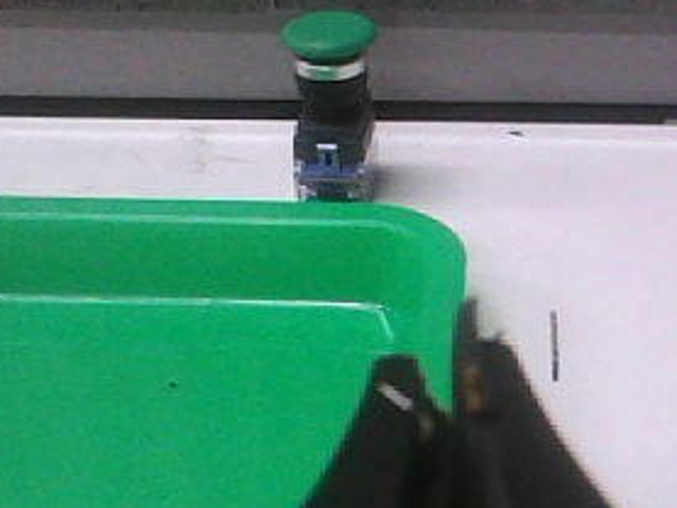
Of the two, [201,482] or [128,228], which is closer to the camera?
[201,482]

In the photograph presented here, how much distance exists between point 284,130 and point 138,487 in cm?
22.9

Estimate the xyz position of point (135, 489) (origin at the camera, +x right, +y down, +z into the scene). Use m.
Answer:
(-0.058, 0.067, 0.365)

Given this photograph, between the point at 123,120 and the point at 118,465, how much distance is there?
0.783 ft

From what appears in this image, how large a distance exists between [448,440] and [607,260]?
0.371m

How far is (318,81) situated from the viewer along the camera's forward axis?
46.3 centimetres

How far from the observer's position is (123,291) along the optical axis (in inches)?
17.47

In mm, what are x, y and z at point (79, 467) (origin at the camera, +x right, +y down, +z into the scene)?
(-76, 62, 374)

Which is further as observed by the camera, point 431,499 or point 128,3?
point 128,3

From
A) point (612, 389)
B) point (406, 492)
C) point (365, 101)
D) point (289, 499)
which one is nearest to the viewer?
point (406, 492)

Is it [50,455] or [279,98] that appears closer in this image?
[50,455]

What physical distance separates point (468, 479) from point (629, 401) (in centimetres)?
30.7

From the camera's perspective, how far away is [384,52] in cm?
54.6

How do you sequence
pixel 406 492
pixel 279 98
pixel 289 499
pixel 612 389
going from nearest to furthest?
pixel 406 492 → pixel 289 499 → pixel 612 389 → pixel 279 98

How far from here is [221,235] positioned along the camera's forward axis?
43.4cm

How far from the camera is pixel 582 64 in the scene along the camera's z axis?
0.538m

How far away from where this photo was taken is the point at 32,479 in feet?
1.217

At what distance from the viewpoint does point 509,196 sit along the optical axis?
496mm

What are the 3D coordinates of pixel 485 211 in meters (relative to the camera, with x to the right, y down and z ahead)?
(0.060, -0.017, 0.488)

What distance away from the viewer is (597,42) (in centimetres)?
52.8

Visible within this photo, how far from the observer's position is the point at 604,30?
0.522 metres

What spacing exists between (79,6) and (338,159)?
14.9cm

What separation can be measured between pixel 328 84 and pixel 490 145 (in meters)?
0.103
